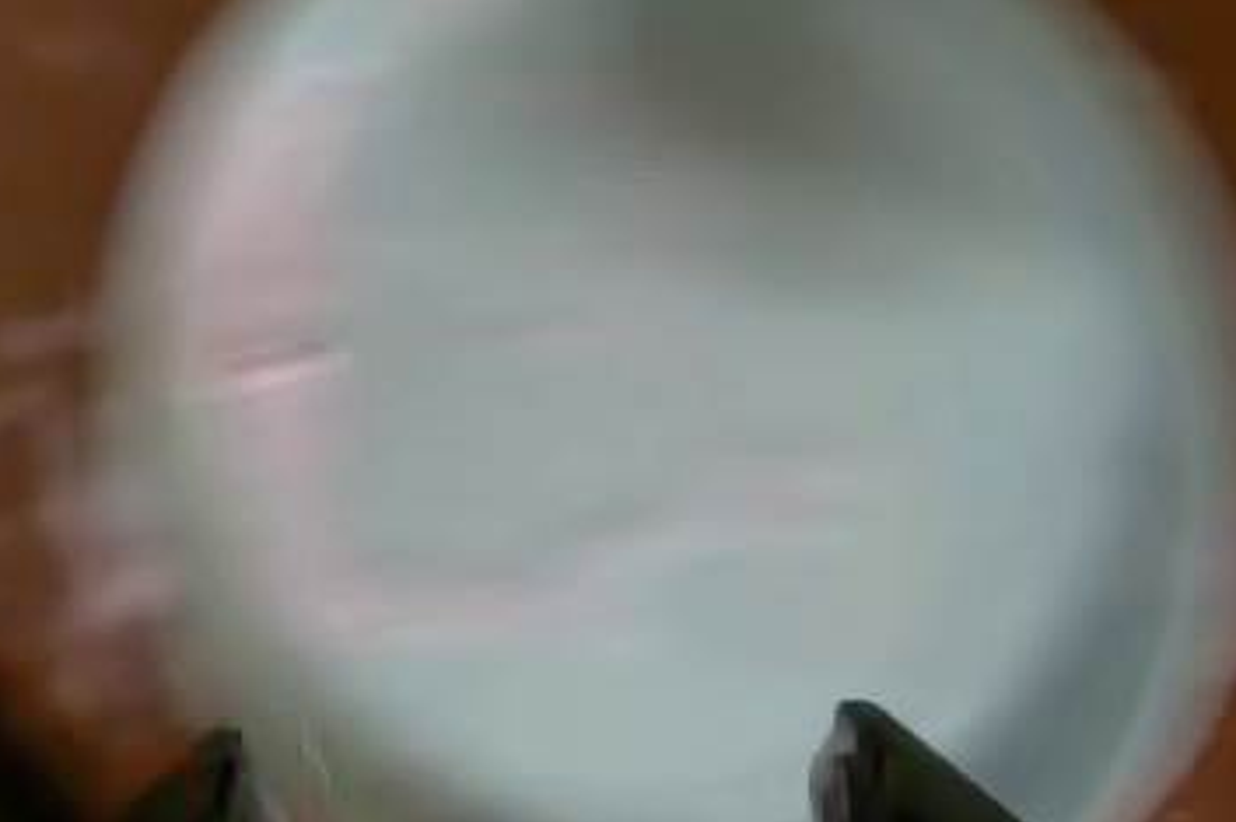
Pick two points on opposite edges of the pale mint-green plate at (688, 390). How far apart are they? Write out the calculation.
Real size ~ 22.7 cm
Opposite edges: (178, 655), (1187, 145)
Size in the image = sqrt((1187 - 178)**2 + (655 - 145)**2) = 1131 px
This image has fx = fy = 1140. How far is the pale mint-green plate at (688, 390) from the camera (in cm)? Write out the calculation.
Depth = focal length * real size / size in the image = 1140 * 22.7 / 1131 = 22.9 cm
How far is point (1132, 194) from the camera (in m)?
0.175
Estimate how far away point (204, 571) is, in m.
0.262
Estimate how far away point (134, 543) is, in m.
0.271
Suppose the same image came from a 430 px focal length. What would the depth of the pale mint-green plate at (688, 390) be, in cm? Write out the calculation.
Depth = focal length * real size / size in the image = 430 * 22.7 / 1131 = 8.6 cm
